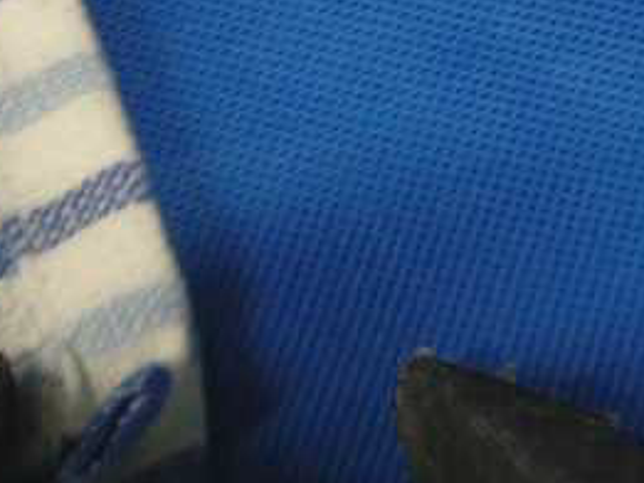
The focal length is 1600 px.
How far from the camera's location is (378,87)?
165 mm

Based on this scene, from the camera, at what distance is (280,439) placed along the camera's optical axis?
15.6cm

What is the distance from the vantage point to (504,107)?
0.17 metres

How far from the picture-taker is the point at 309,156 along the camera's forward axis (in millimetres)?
162

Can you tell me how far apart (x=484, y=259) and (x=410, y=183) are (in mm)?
11

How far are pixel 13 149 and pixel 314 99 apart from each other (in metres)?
0.03

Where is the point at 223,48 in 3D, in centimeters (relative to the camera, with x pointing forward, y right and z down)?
(16.5, -1.0, -2.0)

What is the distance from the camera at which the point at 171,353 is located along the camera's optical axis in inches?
5.85

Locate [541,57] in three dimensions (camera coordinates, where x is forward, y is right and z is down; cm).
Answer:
(16.8, 2.2, -1.9)

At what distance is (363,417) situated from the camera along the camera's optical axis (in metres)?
0.16

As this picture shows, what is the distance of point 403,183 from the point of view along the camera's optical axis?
0.16 meters

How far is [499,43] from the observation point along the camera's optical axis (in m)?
0.17

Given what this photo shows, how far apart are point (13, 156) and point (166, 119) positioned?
0.02 meters

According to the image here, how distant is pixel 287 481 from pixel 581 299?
0.03m

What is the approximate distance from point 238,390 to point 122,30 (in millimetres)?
39

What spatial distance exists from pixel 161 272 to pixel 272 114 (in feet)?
0.07

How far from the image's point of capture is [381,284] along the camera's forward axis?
16.0 centimetres

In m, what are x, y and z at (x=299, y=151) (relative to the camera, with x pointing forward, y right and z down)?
(0.162, -0.002, -0.009)
